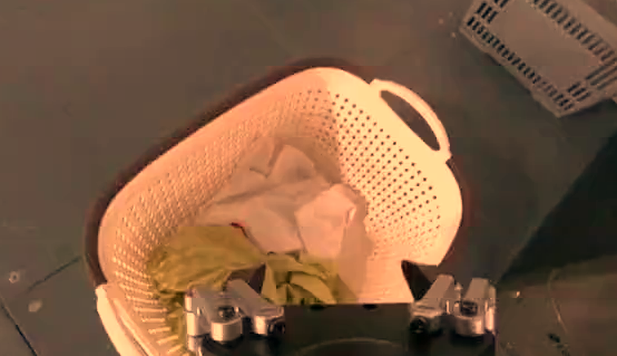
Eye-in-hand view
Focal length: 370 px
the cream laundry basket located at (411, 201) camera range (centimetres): 53.5
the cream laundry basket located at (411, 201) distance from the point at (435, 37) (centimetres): 56.4
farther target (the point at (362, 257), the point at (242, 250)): point at (362, 257)
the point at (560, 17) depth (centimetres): 73.8
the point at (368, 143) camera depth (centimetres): 55.3
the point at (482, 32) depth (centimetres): 89.3
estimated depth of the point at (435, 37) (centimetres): 91.2
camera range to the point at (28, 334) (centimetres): 49.0
